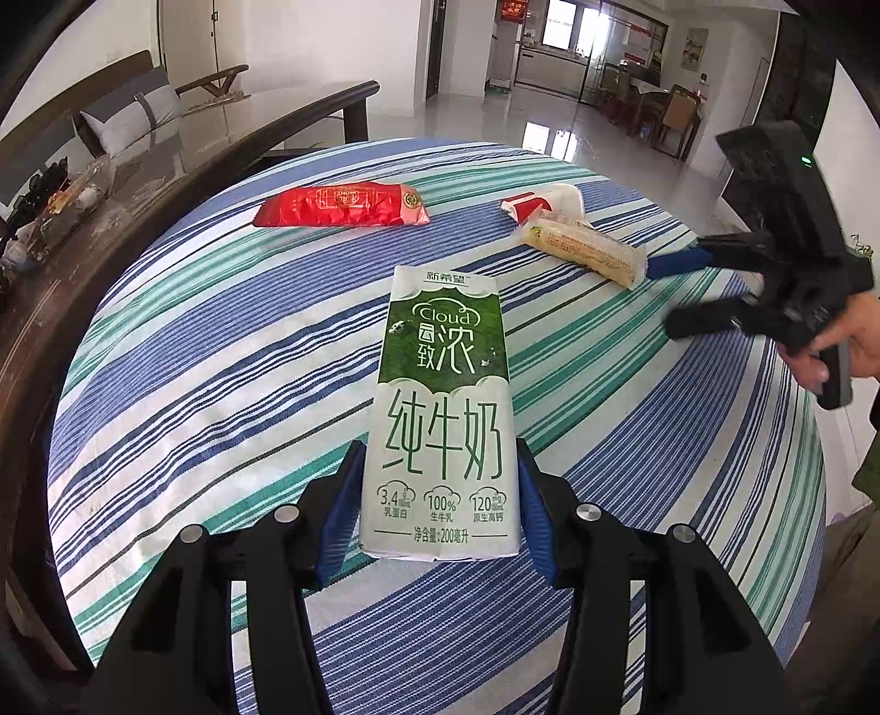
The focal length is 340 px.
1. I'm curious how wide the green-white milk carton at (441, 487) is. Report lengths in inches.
Roughly 1.8 inches.
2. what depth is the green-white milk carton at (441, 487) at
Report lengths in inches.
Estimated at 3.8 inches.
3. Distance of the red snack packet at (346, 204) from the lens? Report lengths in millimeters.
Its depth is about 208 millimeters.
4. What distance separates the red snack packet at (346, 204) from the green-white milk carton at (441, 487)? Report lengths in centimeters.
roughly 19.8 centimeters
